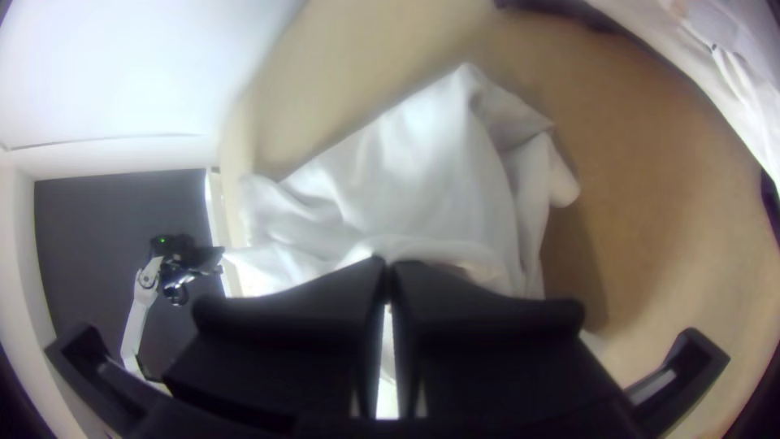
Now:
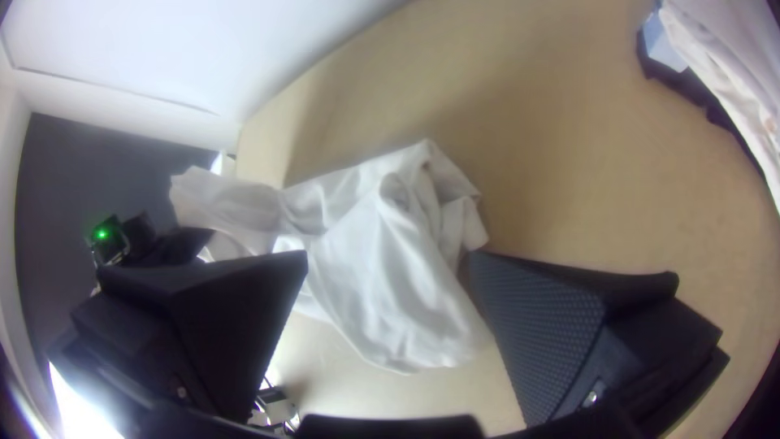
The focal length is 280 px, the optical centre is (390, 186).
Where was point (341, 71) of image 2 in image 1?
[270, 80]
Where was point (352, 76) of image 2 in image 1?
[276, 84]
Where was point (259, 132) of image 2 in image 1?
[230, 146]
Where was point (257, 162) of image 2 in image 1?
[233, 173]
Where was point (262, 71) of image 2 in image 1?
[226, 88]
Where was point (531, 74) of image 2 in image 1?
[390, 45]
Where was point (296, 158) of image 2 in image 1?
[254, 163]
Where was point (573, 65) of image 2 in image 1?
[424, 22]
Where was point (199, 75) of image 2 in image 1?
[173, 107]
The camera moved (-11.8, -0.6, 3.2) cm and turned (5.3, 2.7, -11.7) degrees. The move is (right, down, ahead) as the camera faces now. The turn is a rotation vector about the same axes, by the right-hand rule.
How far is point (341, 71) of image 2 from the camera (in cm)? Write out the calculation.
Same point in image 1: (270, 80)
Lens distortion: too large to triangulate
Depth by eye ~ 41.7 cm
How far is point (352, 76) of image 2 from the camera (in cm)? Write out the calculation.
Same point in image 1: (276, 84)
Lens distortion: too large to triangulate
Depth by eye ~ 39.5 cm
